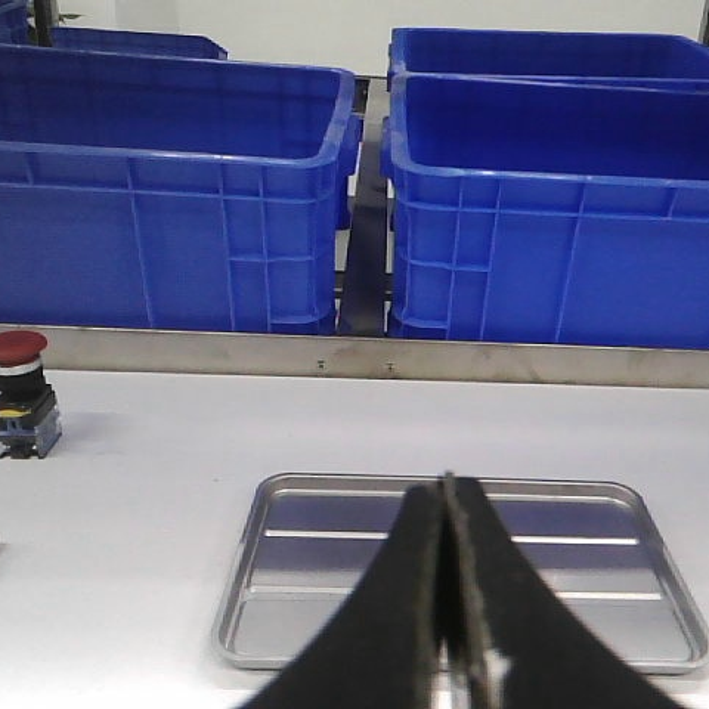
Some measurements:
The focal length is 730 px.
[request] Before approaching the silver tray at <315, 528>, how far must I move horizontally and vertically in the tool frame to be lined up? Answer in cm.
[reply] 7.2 cm to the left, 17.9 cm down
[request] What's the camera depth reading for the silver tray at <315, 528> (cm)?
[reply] 42.0 cm
